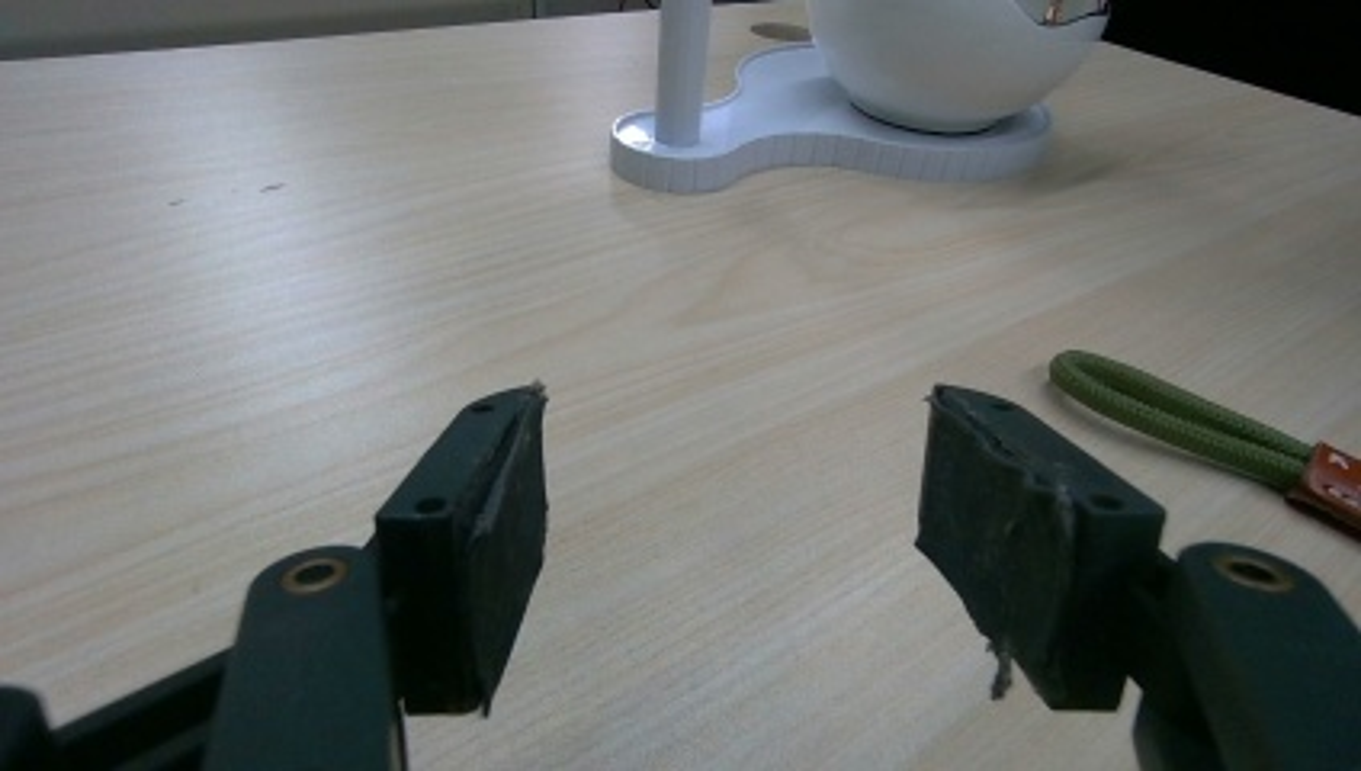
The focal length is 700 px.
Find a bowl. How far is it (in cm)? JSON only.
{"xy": [942, 65], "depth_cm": 28.8}
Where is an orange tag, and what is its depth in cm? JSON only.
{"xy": [1324, 489], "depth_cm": 17.4}
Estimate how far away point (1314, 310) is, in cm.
25.4
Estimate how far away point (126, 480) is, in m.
0.155
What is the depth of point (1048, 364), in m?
0.215
